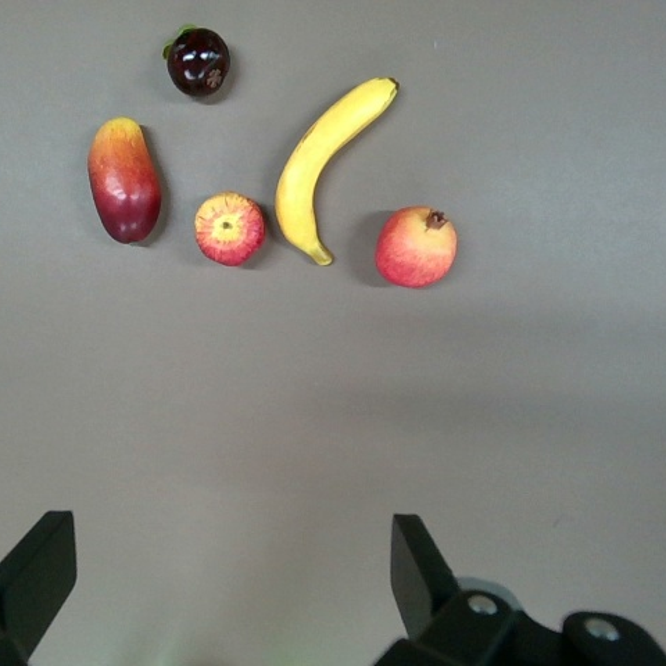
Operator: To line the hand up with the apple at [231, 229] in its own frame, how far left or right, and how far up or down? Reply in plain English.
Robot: To line the gripper up with the apple at [231, 229] in its own frame, it should move 2.4 cm to the left and 13.5 cm up.
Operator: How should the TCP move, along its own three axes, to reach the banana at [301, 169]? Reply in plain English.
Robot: My fingers reach the banana at [301, 169] once I move 4.4 cm to the right, 19.5 cm up and 37.8 cm forward.
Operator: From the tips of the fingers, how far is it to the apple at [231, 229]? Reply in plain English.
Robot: The apple at [231, 229] lies roughly 38.7 cm from the fingertips.
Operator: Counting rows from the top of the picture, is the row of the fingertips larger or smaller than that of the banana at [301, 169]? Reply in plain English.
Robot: The row number is larger for the fingertips.
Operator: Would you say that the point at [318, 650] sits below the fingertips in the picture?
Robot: Yes.
